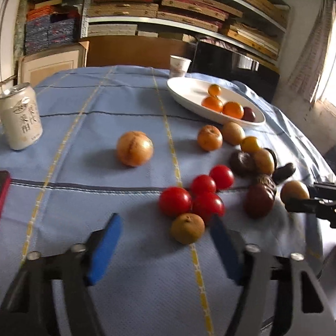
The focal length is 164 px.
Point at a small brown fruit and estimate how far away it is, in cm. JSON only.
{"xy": [187, 228], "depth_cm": 12.8}
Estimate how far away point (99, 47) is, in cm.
92.3
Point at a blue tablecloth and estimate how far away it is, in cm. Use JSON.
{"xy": [114, 106], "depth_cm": 29.2}
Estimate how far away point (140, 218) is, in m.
0.152
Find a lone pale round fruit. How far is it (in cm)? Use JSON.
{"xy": [135, 151], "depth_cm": 17.8}
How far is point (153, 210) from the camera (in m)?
0.161
